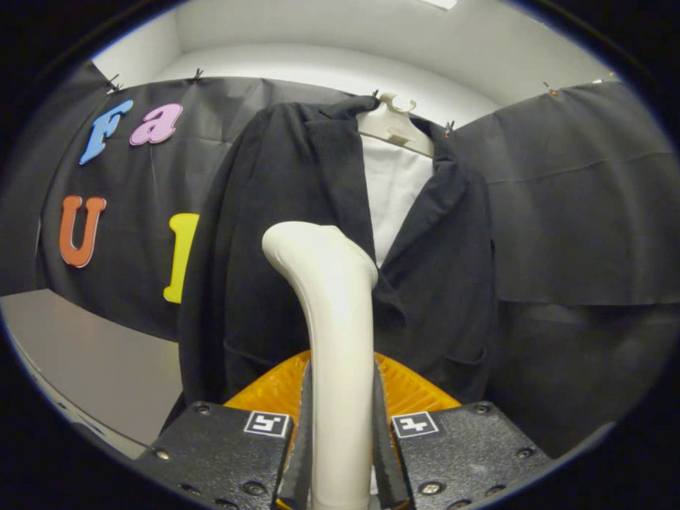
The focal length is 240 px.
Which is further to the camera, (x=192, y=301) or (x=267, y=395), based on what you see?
(x=192, y=301)

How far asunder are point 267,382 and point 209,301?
0.583 ft

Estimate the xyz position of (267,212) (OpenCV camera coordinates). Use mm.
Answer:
(-69, -46, 217)

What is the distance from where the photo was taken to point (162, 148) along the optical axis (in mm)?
534

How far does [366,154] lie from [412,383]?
26.8 centimetres

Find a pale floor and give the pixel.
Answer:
(90,358)

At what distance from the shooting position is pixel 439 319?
251mm

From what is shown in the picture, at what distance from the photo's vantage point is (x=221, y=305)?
227 millimetres

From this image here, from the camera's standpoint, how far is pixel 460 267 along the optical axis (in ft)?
0.882

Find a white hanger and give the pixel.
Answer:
(395, 123)

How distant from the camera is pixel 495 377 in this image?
1.447 feet

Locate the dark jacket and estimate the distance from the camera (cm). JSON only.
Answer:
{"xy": [263, 190], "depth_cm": 22.1}

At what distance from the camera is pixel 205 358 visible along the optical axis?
0.216 meters

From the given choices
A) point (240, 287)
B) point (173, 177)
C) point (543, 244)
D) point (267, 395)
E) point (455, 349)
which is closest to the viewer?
point (267, 395)

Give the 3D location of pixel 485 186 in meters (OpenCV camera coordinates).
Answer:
(0.237, -0.130, 0.323)

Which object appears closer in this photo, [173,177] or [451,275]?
[451,275]

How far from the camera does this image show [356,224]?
223 millimetres

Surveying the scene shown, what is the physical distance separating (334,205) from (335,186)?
0.074 feet

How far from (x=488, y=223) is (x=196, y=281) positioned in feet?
1.295

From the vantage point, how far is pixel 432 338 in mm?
244

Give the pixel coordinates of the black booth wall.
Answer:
[579,202]

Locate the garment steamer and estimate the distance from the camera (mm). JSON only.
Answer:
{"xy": [334, 343], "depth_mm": 107}

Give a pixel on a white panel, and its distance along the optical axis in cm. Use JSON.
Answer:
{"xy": [395, 199], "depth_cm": 26.3}
